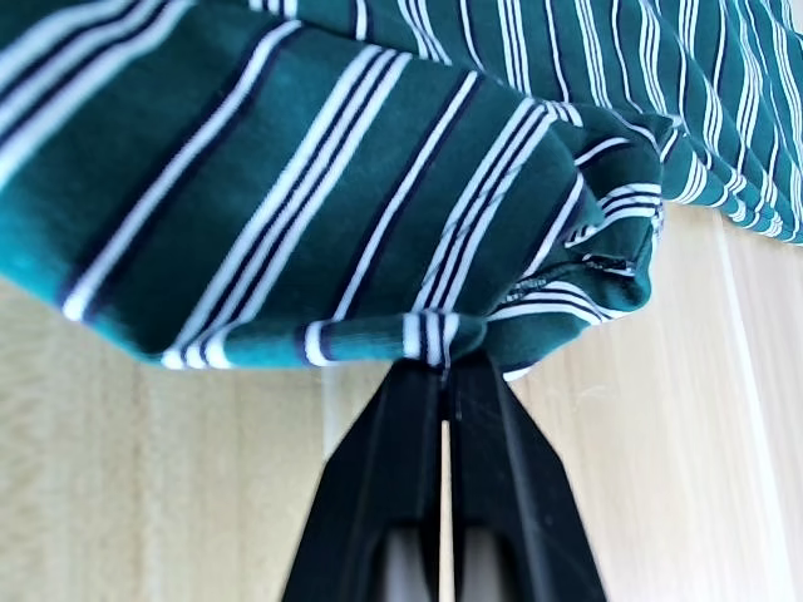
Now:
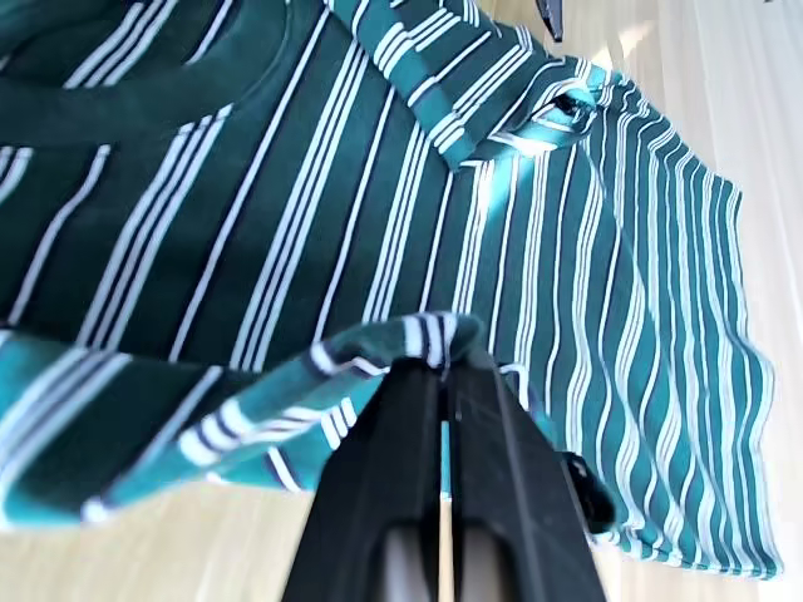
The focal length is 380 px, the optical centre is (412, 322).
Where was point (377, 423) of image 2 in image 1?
on the gripper
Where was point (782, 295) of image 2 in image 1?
out of view
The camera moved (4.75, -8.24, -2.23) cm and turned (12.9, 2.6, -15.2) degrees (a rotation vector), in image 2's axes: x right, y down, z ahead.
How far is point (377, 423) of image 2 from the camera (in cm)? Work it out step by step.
In image 1: it moves with the camera, so can't triangulate
Depth ≈ 6.7 cm
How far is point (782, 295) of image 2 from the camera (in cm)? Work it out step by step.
In image 1: out of view, so can't triangulate
Depth ≈ 36.8 cm
